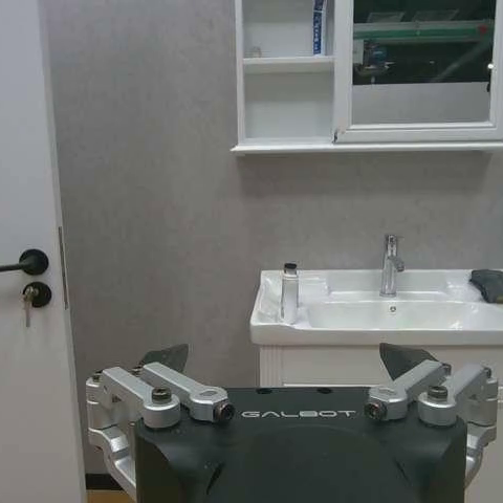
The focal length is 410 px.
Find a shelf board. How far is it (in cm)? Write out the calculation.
Pixel: (302, 63)
Endpoints: (243, 65), (333, 64)
Span in pixels = sqrt((333 - 243)^2 + (65 - 64)^2) = 90 px
Real span ≈ 25.7 cm
Distance from the camera = focal length * real span / span in pixels = 410 * 25.7 / 90 = 117.1 cm
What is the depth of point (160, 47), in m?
1.263
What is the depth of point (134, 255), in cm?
136.7
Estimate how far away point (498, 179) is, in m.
1.271
